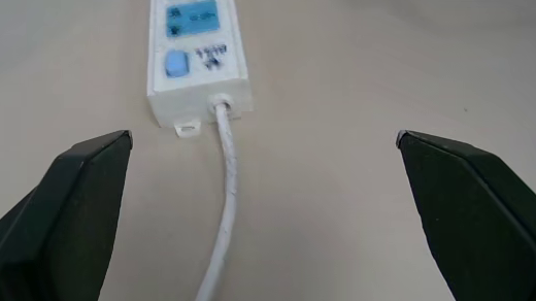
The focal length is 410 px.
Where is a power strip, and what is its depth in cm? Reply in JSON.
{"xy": [196, 67], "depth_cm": 22.1}
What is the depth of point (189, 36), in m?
0.237
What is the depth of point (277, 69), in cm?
25.8
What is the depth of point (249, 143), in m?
0.227
